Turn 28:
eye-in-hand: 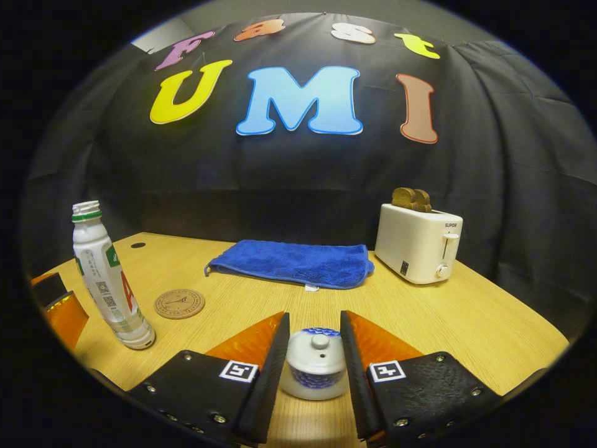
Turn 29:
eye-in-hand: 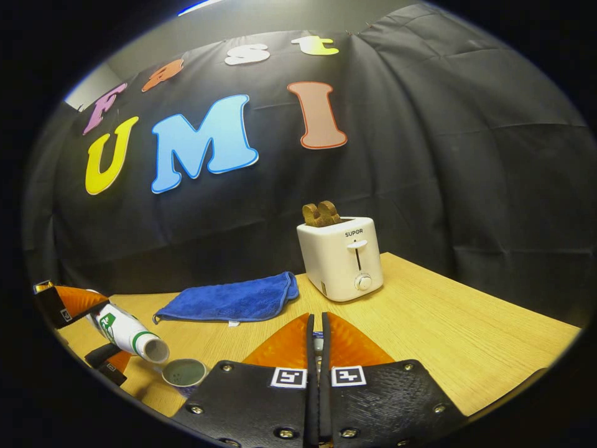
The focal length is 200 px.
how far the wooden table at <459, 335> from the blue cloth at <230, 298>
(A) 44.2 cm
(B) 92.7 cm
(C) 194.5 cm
(A) 44.2 cm

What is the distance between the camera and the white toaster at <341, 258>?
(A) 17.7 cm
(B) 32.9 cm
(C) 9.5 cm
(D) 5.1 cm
(B) 32.9 cm

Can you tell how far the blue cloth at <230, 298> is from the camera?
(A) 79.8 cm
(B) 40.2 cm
(B) 40.2 cm

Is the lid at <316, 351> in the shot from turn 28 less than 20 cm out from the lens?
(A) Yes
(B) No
(A) Yes

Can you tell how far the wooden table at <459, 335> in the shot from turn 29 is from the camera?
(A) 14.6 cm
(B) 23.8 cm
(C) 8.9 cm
(A) 14.6 cm

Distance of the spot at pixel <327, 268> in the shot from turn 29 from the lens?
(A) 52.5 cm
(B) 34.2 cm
(B) 34.2 cm

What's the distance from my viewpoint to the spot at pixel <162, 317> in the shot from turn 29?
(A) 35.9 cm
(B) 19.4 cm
(A) 35.9 cm

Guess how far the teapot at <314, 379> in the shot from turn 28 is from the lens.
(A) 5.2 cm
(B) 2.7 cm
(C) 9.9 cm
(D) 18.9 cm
(C) 9.9 cm

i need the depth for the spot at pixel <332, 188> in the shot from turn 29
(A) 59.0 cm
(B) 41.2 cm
(A) 59.0 cm

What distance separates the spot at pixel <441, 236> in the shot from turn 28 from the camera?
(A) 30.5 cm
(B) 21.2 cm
(A) 30.5 cm

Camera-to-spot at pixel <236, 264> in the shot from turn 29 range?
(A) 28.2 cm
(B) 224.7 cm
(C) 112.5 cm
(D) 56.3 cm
(D) 56.3 cm

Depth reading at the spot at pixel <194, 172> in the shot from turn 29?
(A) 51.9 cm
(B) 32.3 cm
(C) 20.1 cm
(A) 51.9 cm

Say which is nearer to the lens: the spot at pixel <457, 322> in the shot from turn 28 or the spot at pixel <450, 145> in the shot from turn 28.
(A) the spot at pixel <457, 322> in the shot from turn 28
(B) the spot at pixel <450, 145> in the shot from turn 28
(A) the spot at pixel <457, 322> in the shot from turn 28

